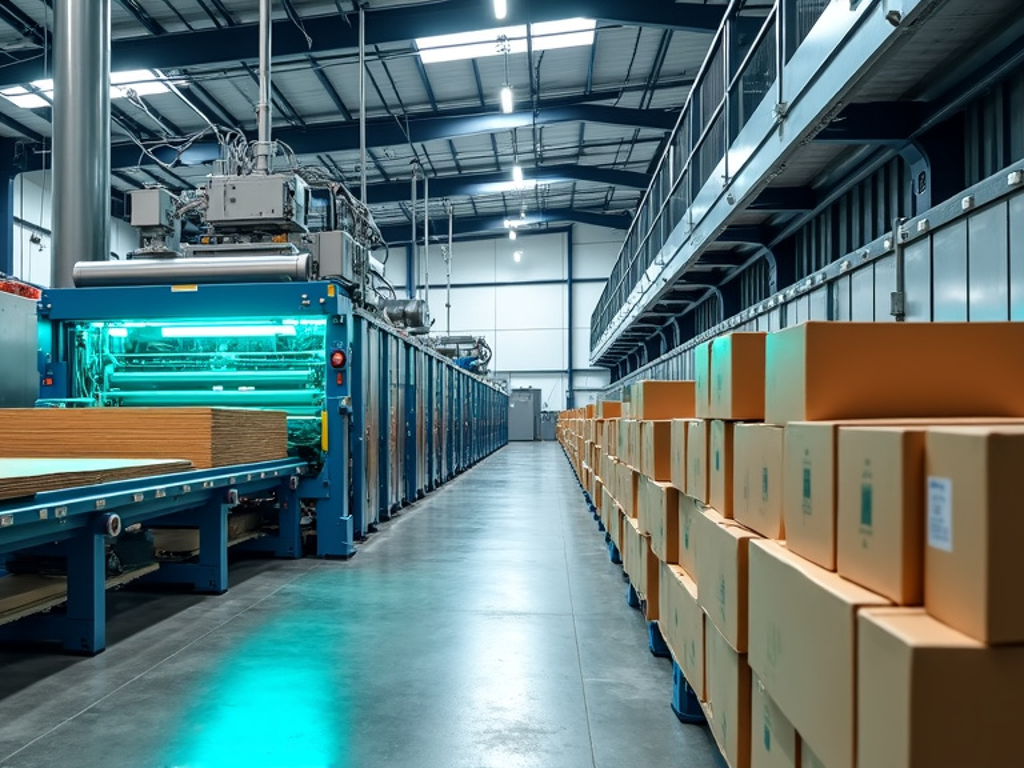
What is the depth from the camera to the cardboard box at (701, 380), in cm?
320.3
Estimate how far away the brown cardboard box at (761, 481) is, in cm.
246.3
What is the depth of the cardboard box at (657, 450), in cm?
420.3
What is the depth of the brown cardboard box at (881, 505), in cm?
157.3
